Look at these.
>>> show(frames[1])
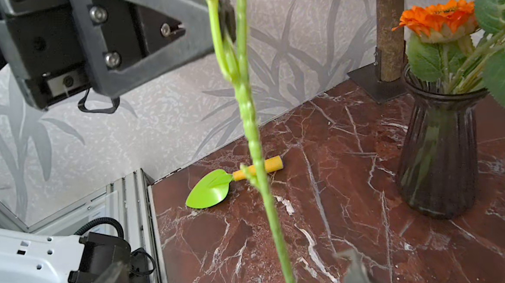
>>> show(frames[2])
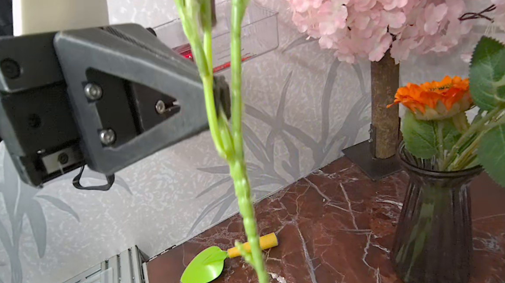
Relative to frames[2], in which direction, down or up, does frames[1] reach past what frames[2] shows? down
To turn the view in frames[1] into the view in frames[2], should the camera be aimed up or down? up
